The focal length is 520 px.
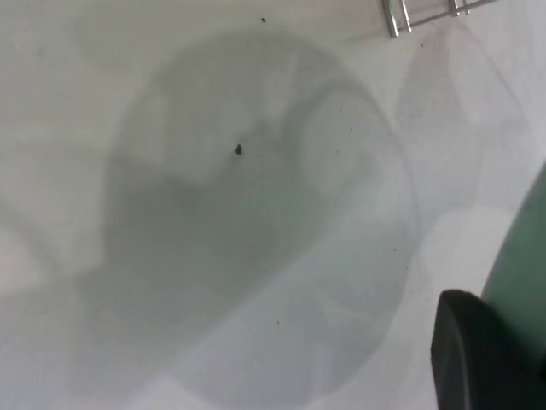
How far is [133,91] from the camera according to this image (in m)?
0.201

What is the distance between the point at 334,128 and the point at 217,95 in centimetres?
7.4

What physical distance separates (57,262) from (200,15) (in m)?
0.116

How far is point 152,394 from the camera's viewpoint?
0.208 m

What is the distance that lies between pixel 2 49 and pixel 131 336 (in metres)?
0.110

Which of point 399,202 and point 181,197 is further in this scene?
point 399,202

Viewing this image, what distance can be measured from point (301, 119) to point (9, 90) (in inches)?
5.21

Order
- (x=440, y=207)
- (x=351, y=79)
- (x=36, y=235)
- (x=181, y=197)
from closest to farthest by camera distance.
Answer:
(x=36, y=235), (x=181, y=197), (x=351, y=79), (x=440, y=207)

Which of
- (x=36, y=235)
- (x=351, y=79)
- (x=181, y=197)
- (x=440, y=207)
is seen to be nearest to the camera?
(x=36, y=235)

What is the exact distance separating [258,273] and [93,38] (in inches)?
4.73

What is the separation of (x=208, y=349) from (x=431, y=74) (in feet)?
0.737

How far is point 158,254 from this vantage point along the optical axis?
0.209 metres

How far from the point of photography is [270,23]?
247 millimetres

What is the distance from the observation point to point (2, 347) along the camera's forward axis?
170 millimetres

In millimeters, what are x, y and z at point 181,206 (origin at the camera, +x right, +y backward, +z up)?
(-40, -216, 2)

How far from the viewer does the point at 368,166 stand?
0.293 m

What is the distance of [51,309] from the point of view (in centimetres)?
18.1

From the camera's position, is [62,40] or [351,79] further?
[351,79]

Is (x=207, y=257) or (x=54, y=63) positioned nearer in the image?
(x=54, y=63)

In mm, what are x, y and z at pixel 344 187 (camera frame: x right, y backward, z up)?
(35, -280, 13)

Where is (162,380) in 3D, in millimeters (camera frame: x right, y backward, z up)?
(-47, -211, -68)

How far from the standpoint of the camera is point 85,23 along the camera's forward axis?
188mm

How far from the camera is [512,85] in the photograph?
16.44 inches
